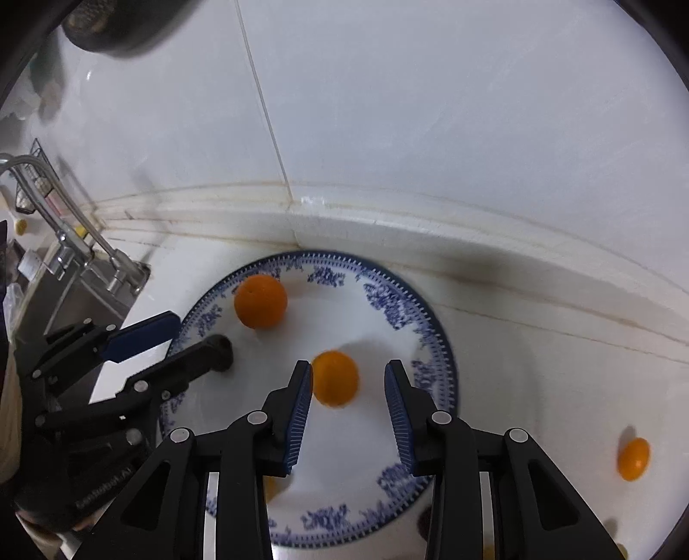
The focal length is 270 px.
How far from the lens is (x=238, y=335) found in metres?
0.19

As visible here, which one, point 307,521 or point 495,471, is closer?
point 495,471

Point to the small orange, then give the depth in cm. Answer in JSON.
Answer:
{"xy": [335, 378], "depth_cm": 14.4}

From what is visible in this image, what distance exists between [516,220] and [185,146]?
0.28 metres

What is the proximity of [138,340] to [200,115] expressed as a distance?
0.570 ft

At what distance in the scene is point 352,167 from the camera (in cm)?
16.9

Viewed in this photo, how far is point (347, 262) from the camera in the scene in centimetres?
20.9

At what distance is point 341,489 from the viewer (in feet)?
0.42

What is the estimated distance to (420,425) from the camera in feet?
0.23

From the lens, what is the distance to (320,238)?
22.1 cm

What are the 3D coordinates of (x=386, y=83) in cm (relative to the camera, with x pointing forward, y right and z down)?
(11.1, 2.1, -11.7)

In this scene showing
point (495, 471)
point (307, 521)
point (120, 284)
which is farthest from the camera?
point (120, 284)

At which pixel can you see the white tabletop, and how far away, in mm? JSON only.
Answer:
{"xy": [538, 366], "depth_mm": 157}

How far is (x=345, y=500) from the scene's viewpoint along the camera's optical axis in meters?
0.12

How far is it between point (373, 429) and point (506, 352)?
0.11m

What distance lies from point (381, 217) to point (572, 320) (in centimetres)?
19.1

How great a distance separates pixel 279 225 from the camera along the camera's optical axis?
0.738 feet

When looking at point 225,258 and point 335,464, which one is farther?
point 225,258

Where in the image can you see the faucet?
(65, 241)

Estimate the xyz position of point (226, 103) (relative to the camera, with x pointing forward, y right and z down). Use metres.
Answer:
(0.140, -0.089, -0.140)
